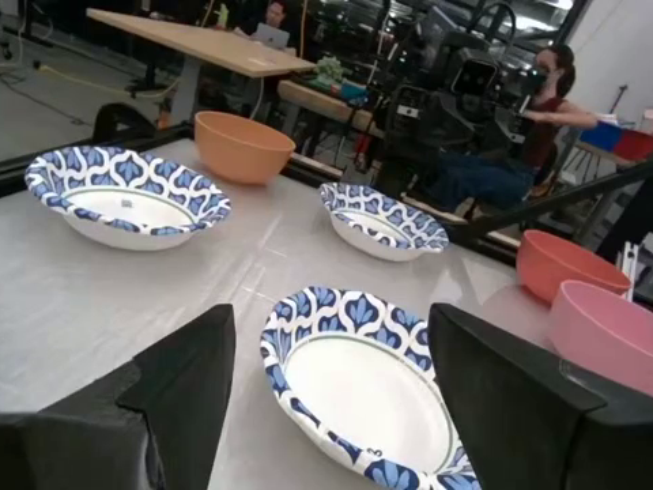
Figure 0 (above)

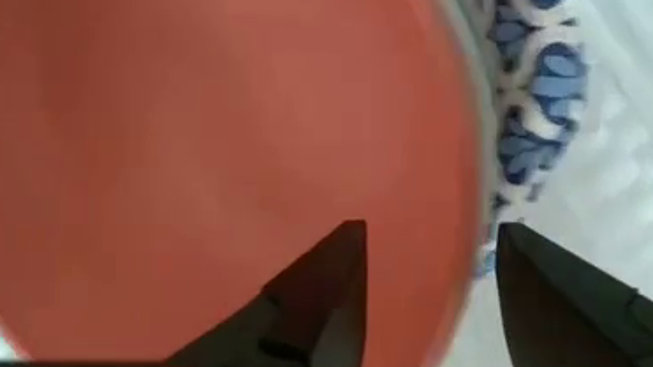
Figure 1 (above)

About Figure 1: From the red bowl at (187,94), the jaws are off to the right as seen in the photo.
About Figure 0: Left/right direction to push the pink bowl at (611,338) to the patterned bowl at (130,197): left.
